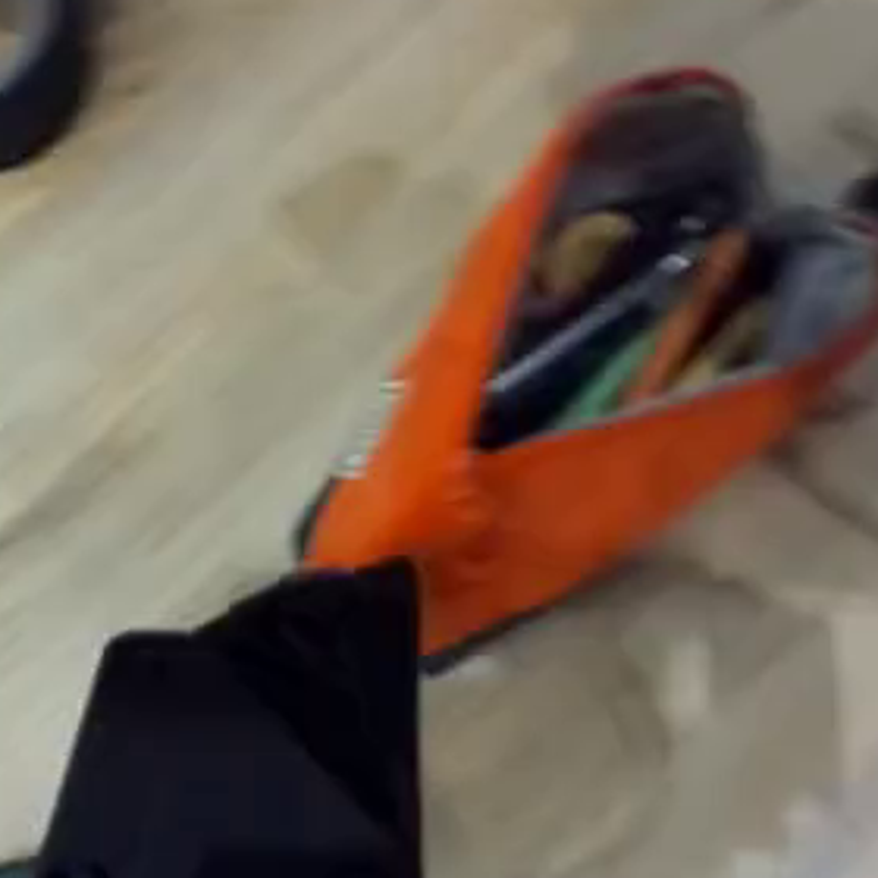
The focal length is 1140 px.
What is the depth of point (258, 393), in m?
0.439
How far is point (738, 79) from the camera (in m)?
0.447
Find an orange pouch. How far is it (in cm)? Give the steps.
Pixel: (509, 518)
Opposite edges: (458, 266), (698, 496)
Size in pixels = sqrt((698 - 458)**2 + (496 - 266)**2) = 332 px
Physical size ~ 10.7 cm
Depth = focal length * physical size / size in pixels = 1140 * 10.7 / 332 = 36.7 cm
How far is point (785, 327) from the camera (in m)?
0.393
